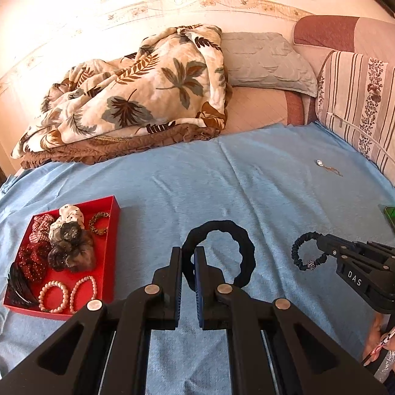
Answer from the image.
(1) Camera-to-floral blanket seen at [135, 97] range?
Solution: 44.1 cm
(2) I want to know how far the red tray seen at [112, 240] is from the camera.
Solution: 28.6 cm
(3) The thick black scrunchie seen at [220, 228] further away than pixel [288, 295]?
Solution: no
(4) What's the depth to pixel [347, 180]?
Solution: 35.5 cm
